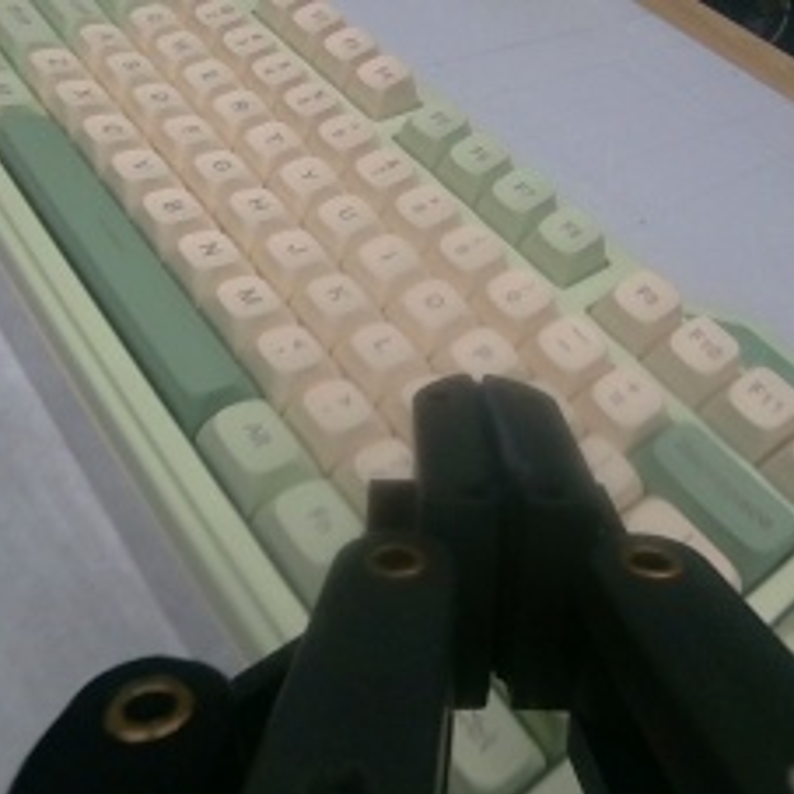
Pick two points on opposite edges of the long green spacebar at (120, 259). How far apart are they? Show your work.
Real size ~ 1.7 cm
Endpoints: (89, 282), (146, 242)
Size in the image = sqrt((146 - 89)**2 + (282 - 242)**2) = 70 px
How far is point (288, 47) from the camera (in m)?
0.252
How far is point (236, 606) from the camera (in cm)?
14.2
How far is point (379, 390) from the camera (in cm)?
17.0
